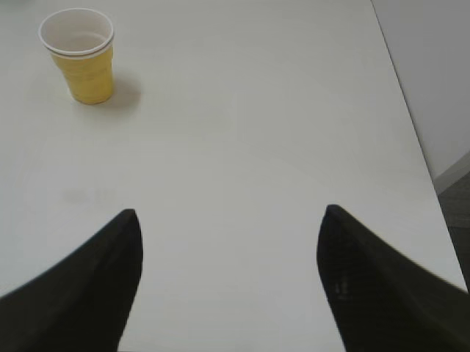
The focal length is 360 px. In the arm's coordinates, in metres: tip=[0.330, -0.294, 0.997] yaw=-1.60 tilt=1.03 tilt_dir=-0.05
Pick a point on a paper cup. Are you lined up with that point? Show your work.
Paper cup: pixel (78, 55)
Where the gripper would land if lowered vertically: (219, 345)
Error right in the image ≈ -0.138 m
Error up in the image ≈ 0.235 m
Image right, in the arm's axes = (cos(yaw), sin(yaw)) = (cos(-1.60), sin(-1.60)) = (-0.029, -1.000)
Image up, in the arm's axes = (-sin(yaw), cos(yaw)) = (1.000, -0.029)
Move = error right · image right + error up · image up = -0.138 · (-0.029, -1.000) + 0.235 · (1.000, -0.029) = (0.239, 0.131) m
New position = tip + move = (0.330, -0.294) + (0.239, 0.131) = (0.569, -0.163) m
Distance to move = √(0.239² + 0.131²) = 0.273 m
Lined up (within 0.02 m)? 0.273 ≥ 0.02, so no
